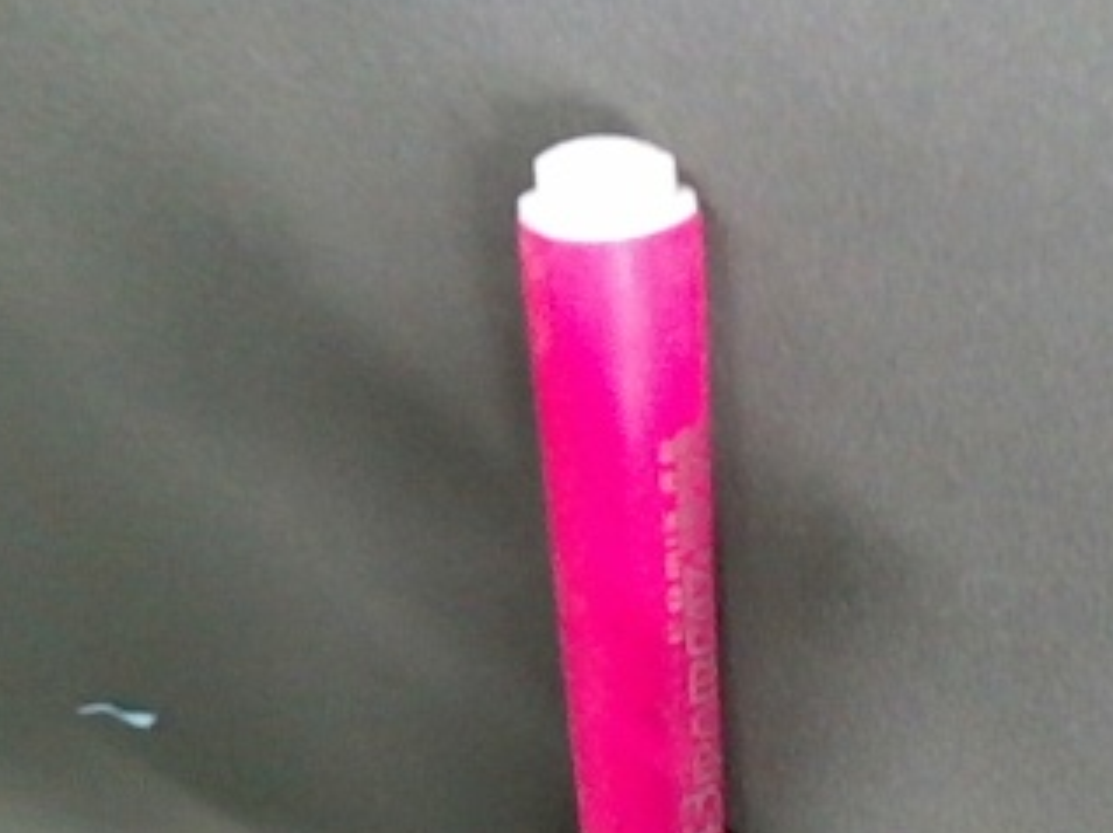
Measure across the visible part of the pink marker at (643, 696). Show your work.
Physical size ~ 1.4 cm
Opposite edges: (570, 702), (716, 692)
Apparent size = sqrt((716 - 570)**2 + (702 - 692)**2) = 146 px
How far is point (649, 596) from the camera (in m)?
0.122
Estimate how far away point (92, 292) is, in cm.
12.9
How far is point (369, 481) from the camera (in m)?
0.136
